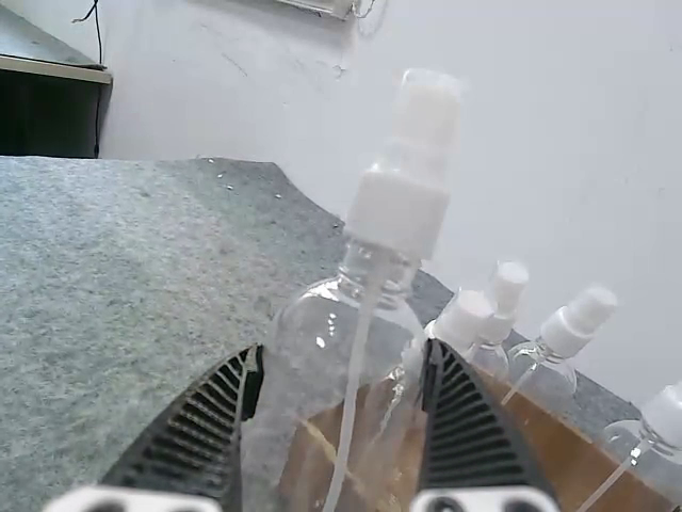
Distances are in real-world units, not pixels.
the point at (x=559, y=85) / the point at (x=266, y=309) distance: 354 millimetres
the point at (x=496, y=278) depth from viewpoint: 246 millimetres
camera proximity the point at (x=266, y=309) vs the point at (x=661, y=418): the point at (x=661, y=418)
